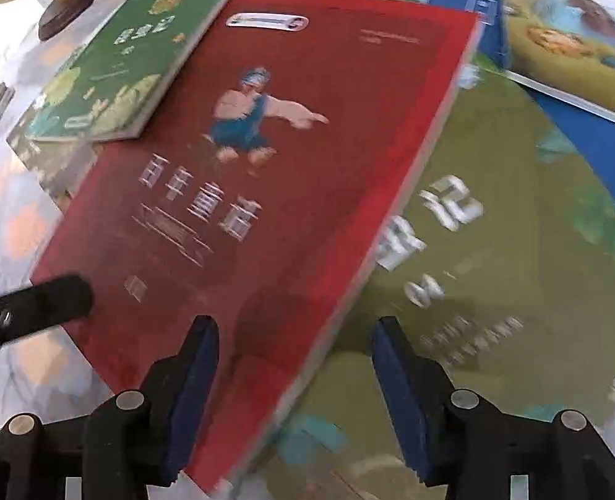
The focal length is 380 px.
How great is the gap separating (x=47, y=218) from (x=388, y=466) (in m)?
0.251

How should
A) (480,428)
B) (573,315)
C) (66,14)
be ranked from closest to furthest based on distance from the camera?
(480,428) → (573,315) → (66,14)

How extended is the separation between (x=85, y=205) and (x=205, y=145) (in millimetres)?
83

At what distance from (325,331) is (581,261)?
0.320 feet

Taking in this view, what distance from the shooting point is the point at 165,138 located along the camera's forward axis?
0.591 feet

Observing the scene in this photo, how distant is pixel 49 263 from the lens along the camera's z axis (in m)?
0.183

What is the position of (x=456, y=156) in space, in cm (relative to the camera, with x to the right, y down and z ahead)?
(5.8, -3.5, 13.6)

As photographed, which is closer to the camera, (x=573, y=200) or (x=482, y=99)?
(x=573, y=200)

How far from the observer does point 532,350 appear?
0.369ft

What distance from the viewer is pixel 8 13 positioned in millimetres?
509

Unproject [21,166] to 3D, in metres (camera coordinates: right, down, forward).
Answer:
(-0.245, -0.068, 0.254)

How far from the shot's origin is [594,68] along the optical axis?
135mm

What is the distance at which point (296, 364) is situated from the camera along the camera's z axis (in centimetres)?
13.0

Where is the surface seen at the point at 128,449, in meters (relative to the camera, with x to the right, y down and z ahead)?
(-0.034, 0.040, 0.062)

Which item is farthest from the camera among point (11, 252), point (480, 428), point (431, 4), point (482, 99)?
point (11, 252)

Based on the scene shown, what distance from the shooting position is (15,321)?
0.102 m

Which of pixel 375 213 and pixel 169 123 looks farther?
pixel 169 123

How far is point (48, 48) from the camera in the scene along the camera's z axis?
34.0cm

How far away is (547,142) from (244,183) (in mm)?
127

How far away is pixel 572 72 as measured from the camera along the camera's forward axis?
0.451 ft

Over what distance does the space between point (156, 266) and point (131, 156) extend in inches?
2.78

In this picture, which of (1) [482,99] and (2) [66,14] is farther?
(2) [66,14]

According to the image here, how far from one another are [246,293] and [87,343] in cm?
8.7
